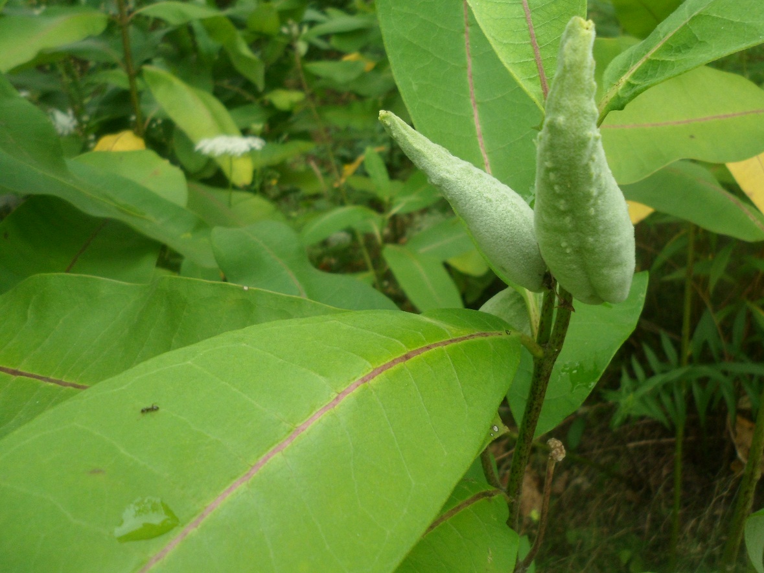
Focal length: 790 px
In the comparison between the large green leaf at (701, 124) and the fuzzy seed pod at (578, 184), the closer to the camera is the fuzzy seed pod.
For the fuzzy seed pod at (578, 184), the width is 0.025 meters.
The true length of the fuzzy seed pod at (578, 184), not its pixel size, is 0.086 meters.
